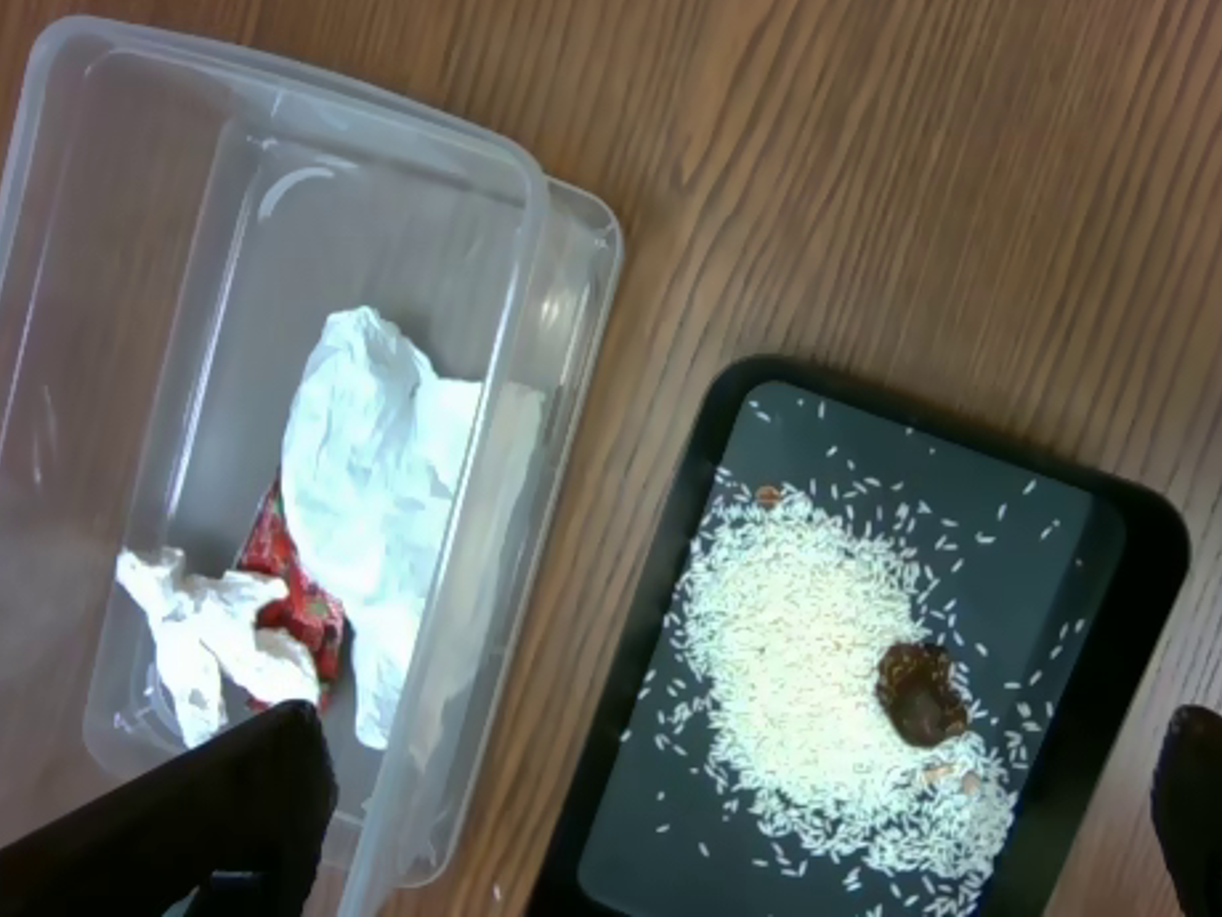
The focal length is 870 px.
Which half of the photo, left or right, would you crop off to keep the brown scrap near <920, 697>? Left.
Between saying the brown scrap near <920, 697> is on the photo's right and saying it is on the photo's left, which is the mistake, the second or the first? The second.
